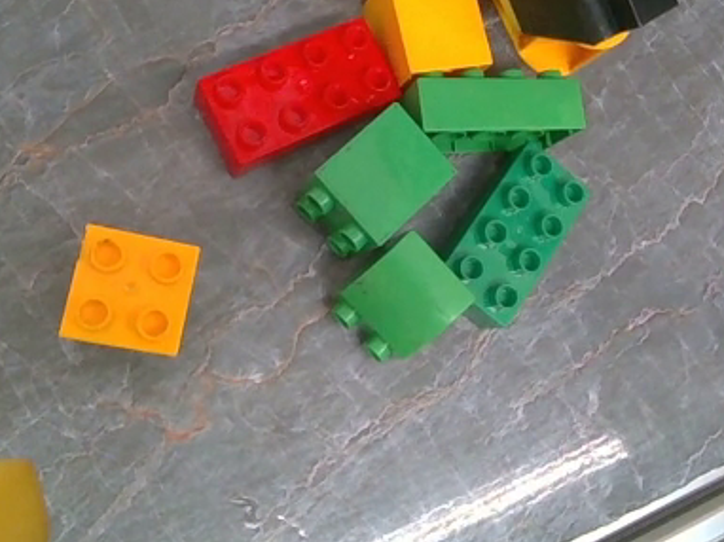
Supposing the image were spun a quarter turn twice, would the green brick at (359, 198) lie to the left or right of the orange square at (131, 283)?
left
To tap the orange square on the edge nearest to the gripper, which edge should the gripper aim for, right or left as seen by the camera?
right
